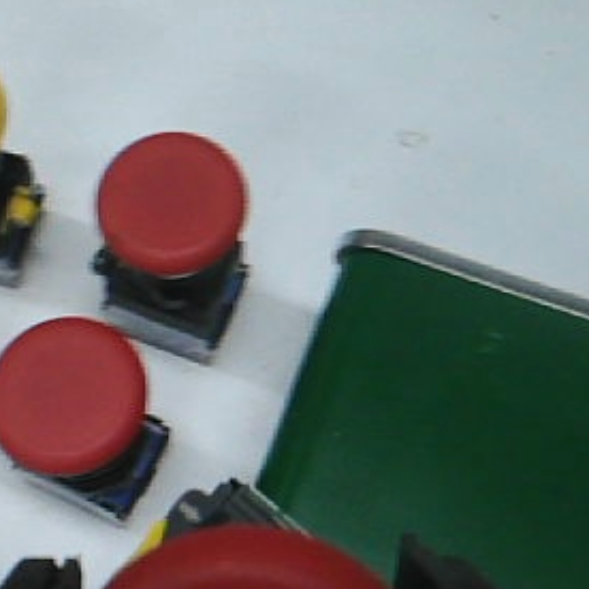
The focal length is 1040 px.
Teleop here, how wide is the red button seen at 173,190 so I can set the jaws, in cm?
3.6 centimeters
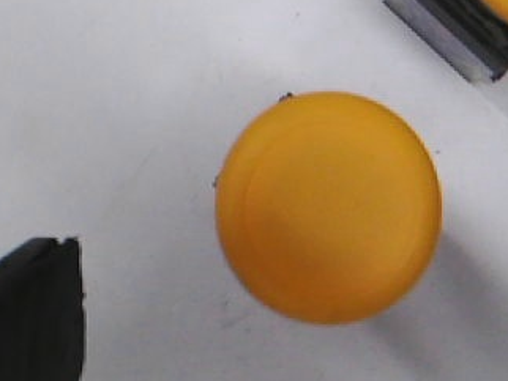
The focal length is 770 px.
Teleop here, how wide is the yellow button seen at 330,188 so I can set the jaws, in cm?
3.7 centimeters
